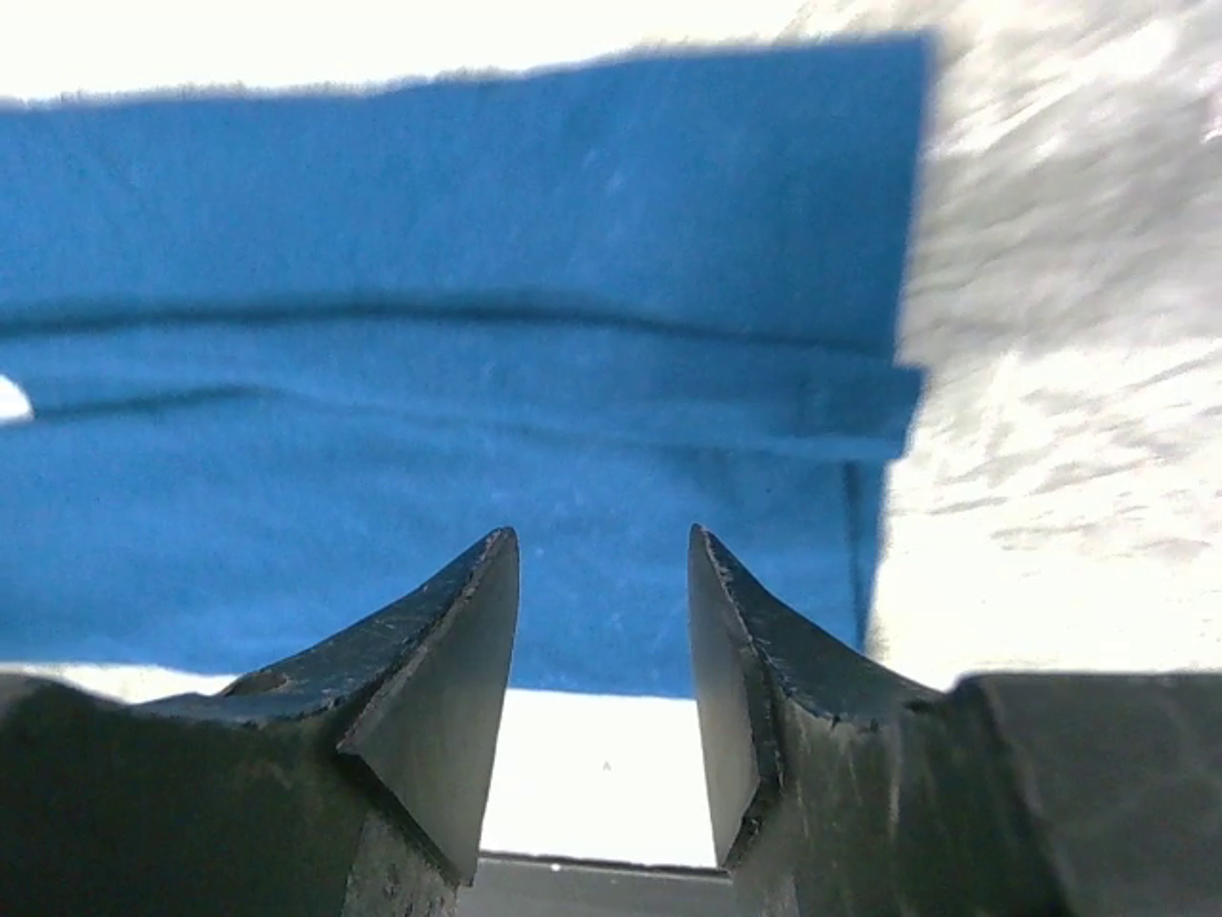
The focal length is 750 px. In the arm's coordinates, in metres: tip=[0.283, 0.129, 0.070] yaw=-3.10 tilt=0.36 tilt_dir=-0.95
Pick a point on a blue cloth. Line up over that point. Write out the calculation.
Blue cloth: pixel (325, 339)
Spot straight below the gripper: (647, 420)
Gap right in the image ≈ -0.086 m
Gap up in the image ≈ 0.016 m
Image right, in the arm's axes = (cos(yaw), sin(yaw)) = (cos(-3.10), sin(-3.10)) = (-0.999, -0.042)
Image up, in the arm's axes = (-sin(yaw), cos(yaw)) = (0.042, -0.999)
Move = gap right · image right + gap up · image up = -0.086 · (-0.999, -0.042) + 0.016 · (0.042, -0.999) = (0.087, -0.012) m
Target = tip + move = (0.283, 0.129) + (0.087, -0.012) = (0.370, 0.117) m
Distance to move = √(0.087² + (-0.012)²) = 0.088 m
Lined up to begin with (within 0.02 m)? 0.088 ≥ 0.02, so no
